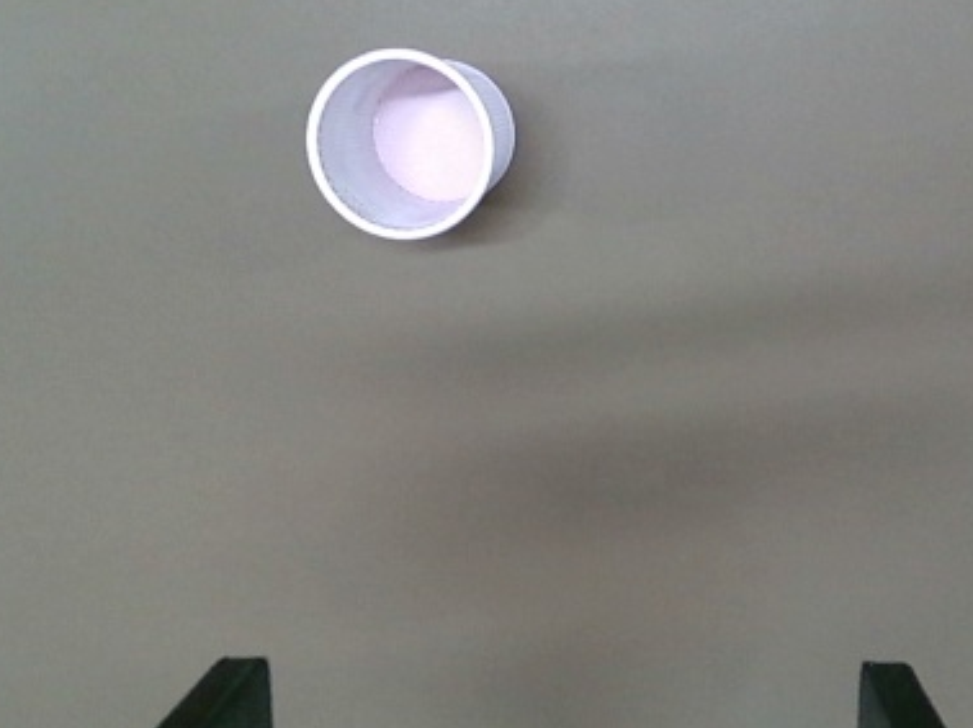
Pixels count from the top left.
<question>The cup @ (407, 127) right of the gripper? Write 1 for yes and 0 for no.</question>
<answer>0</answer>
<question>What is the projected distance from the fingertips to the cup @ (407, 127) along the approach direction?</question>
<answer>about 409 mm</answer>
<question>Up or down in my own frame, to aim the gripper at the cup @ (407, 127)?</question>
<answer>up</answer>
